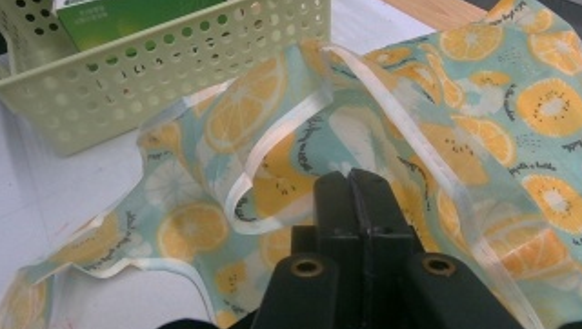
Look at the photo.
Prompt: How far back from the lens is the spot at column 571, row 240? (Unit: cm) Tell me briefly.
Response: Close to 23.3 cm.

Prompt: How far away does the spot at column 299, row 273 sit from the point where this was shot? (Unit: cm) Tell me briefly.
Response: Roughly 7.0 cm from the viewpoint.

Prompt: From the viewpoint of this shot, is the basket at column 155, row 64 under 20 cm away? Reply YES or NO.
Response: NO

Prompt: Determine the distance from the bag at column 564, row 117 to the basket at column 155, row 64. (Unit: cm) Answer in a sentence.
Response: My estimate is 32.0 cm.

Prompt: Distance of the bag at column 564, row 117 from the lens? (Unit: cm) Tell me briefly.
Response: Somewhere near 29.0 cm.

